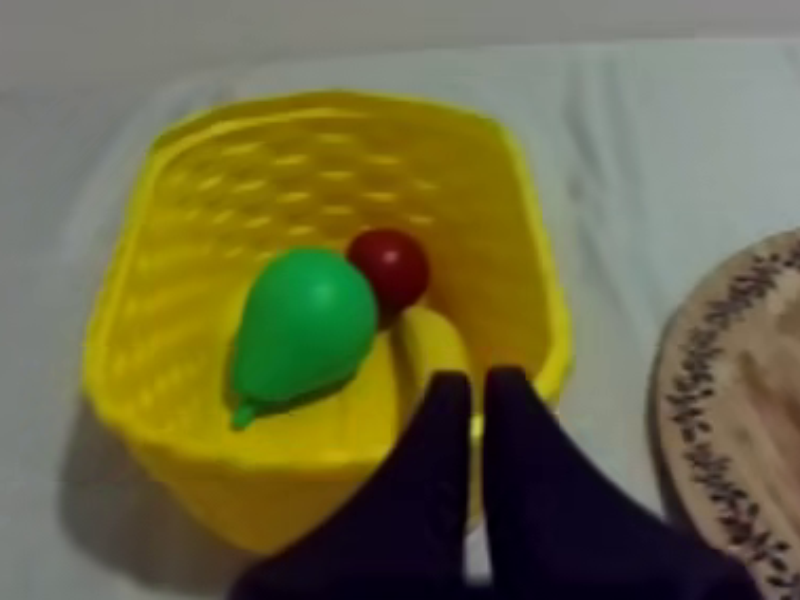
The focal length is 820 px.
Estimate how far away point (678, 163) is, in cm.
55.8
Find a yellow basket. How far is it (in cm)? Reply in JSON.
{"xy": [292, 170], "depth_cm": 45.4}
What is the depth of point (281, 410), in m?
0.41
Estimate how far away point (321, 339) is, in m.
0.39
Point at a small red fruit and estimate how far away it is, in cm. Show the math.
Position in the image: (387, 256)
Opposite edges: (373, 231), (413, 303)
Span in the image = √((413 - 373)² + (303 - 231)²) = 82 px
Physical span ≈ 4.4 cm
Depth = focal length · physical span / span in the image = 820 · 4.4 / 82 = 44.0 cm
